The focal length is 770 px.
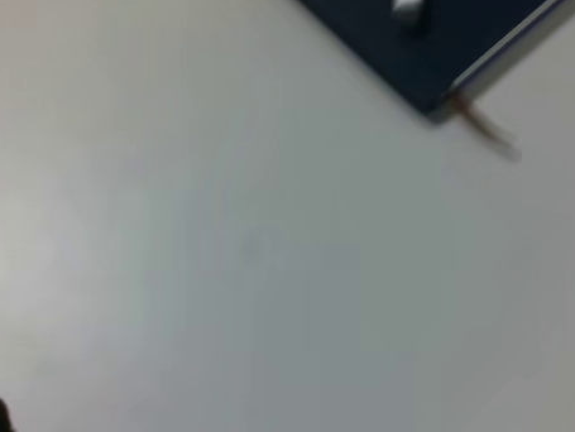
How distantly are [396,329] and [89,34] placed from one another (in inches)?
9.99

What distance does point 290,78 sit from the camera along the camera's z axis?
1.479 ft

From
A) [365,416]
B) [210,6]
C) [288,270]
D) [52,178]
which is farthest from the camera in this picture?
[210,6]

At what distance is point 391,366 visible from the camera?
15.08 inches

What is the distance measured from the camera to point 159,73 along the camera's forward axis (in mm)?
457

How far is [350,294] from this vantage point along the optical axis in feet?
1.310

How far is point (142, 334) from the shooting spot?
1.306 ft

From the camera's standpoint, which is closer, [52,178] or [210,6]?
[52,178]

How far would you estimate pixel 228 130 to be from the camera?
17.35 inches

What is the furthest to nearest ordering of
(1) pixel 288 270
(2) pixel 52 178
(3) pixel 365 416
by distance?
(2) pixel 52 178, (1) pixel 288 270, (3) pixel 365 416

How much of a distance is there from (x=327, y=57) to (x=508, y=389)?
0.695 ft

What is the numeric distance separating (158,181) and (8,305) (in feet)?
0.341

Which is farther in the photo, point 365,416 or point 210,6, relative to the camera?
point 210,6

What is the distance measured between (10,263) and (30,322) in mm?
37

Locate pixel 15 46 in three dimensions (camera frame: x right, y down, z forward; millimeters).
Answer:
(-163, -102, 470)

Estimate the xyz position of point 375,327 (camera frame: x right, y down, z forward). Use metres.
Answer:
(0.045, 0.057, 0.391)

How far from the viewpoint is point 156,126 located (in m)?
0.444

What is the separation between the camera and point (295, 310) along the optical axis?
0.398m

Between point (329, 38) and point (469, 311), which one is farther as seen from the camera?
point (329, 38)

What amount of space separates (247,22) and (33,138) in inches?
5.61

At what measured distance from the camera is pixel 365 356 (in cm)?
38.6

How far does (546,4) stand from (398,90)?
9.8cm

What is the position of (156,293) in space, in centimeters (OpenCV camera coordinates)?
(-7.0, 4.1, 40.6)
